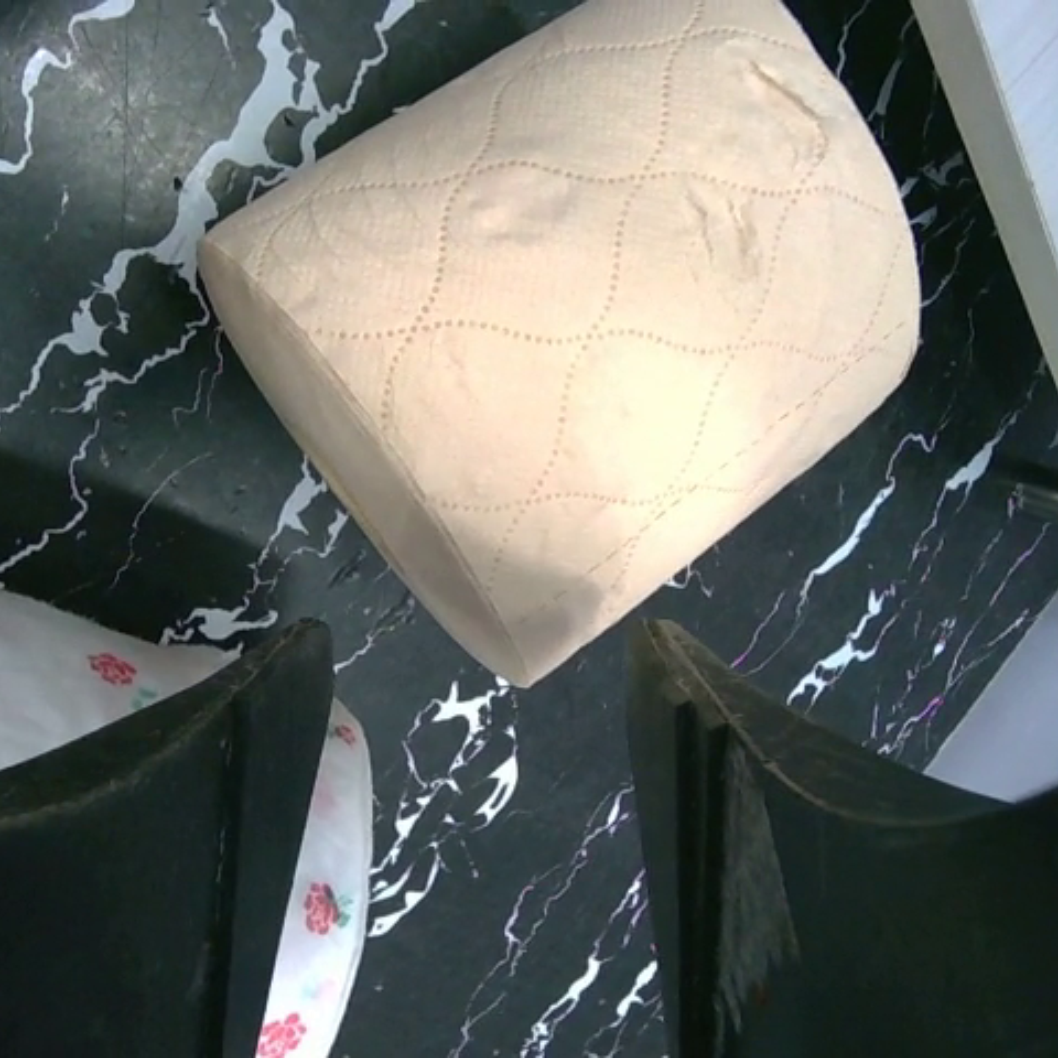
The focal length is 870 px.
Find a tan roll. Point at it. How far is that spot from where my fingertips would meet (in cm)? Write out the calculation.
Where the fingertips would meet: pixel (476, 635), depth ≈ 14.9 cm
Tan roll: pixel (569, 353), depth ≈ 14.1 cm
Ahead = object depth - fingertip depth = 14.1 - 14.9 = -0.8 cm
Right of the fingertips ≈ 1.5 cm
Down from the fingertips ≈ -4.6 cm
Distance = √(ahead² + right² + down²) = √((-0.8)² + 1.5² + (-4.6)²) = 4.9 cm
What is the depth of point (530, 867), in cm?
31.8
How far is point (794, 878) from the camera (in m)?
0.064
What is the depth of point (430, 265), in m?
0.136
